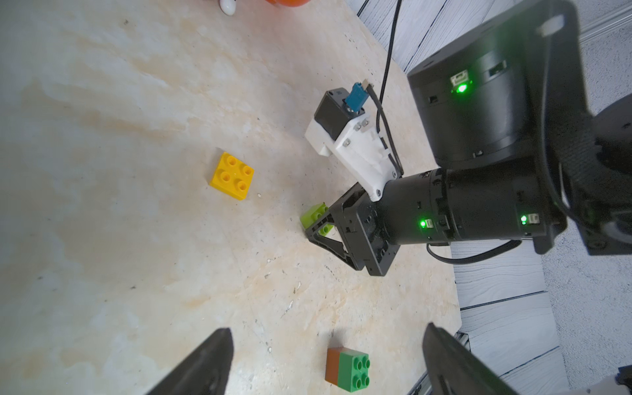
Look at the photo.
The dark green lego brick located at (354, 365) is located 184 mm from the end effector's fingertips.
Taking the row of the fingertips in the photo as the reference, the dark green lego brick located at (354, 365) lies below it.
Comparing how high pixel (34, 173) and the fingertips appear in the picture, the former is higher.
